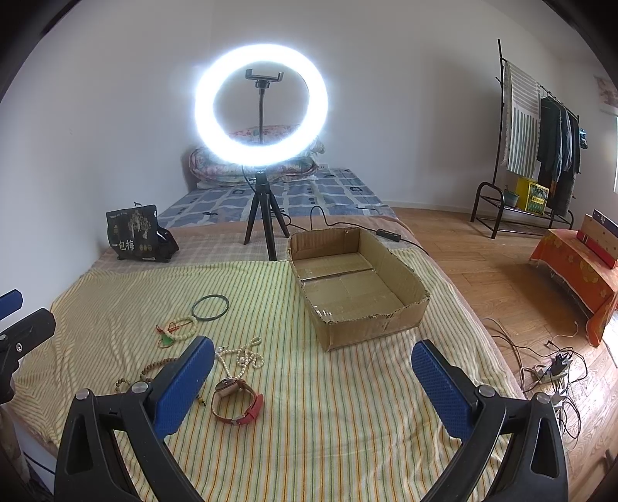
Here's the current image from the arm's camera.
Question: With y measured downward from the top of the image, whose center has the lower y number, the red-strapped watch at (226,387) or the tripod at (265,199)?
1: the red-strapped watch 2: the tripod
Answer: 2

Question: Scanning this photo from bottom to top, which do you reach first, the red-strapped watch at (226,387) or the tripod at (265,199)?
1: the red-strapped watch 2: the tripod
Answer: 1

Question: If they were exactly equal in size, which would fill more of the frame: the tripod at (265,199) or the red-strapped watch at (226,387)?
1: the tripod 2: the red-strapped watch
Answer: 2

